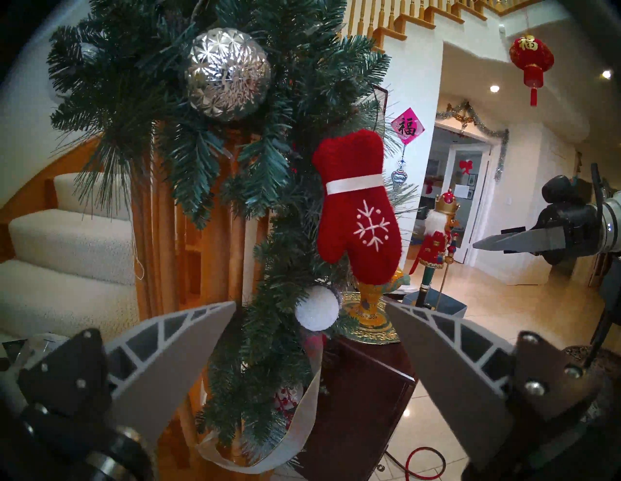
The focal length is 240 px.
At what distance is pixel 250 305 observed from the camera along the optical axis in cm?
30.1

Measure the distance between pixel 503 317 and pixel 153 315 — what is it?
9.730ft

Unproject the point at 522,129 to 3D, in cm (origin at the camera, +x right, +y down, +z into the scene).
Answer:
(308.5, -163.4, 279.5)

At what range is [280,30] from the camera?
18.3cm

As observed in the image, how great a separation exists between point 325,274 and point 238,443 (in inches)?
15.79

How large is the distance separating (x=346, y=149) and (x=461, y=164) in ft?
15.21

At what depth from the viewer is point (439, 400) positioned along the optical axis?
0.07 meters

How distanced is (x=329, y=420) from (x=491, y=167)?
423.0 cm

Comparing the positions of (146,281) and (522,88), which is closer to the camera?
(146,281)

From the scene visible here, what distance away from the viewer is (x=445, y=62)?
77.81 inches

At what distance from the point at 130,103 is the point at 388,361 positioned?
23.47 inches

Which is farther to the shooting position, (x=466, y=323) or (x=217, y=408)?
(x=217, y=408)

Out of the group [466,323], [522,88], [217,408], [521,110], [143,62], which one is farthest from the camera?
[521,110]

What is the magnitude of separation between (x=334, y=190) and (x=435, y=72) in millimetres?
2197

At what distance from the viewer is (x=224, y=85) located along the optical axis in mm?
162

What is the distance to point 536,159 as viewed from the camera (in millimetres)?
2637

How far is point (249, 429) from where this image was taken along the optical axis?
36.2 cm

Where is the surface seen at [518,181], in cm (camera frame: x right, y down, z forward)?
(300.8, -86.4, 293.8)

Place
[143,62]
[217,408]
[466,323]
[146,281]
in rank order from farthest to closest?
[146,281] > [217,408] > [143,62] > [466,323]

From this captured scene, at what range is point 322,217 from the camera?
18.5 cm

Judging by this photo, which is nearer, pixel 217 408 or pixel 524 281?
pixel 217 408

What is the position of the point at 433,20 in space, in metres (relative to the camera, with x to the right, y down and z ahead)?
(1.011, -1.812, 1.522)

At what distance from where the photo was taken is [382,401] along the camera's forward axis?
0.49m
